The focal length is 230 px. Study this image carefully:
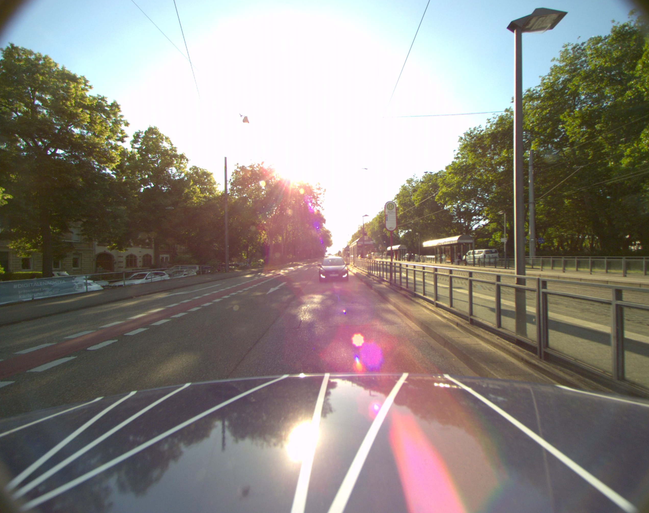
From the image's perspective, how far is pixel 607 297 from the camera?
8009 mm

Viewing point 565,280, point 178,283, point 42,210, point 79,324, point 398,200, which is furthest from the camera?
point 398,200

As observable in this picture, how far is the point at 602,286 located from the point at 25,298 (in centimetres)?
2285

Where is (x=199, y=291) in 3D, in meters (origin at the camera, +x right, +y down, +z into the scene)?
(-6.74, 1.88, 12.64)

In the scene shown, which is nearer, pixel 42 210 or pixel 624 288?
pixel 624 288

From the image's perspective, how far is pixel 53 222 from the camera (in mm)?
19634

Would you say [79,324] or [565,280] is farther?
[565,280]

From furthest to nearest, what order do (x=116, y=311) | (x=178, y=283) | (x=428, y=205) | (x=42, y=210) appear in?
1. (x=428, y=205)
2. (x=42, y=210)
3. (x=178, y=283)
4. (x=116, y=311)

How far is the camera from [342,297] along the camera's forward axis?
30.2ft

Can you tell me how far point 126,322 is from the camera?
6.65m

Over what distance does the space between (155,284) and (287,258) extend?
120 feet

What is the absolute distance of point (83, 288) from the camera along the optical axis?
11.0 meters

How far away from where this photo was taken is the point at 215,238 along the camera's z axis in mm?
36726

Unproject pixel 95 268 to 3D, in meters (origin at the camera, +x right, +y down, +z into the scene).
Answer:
(-32.76, 1.66, 33.77)

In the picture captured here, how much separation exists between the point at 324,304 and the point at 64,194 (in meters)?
19.6

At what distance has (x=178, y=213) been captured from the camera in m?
26.5

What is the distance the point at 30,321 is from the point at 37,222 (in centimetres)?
1580

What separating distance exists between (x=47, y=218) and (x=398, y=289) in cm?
2460

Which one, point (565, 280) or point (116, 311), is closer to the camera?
point (116, 311)

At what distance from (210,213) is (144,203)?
8249 millimetres

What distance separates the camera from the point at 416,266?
1151 inches

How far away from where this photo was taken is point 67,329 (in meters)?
6.22

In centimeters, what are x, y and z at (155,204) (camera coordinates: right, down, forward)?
(-1833, -558, 2547)
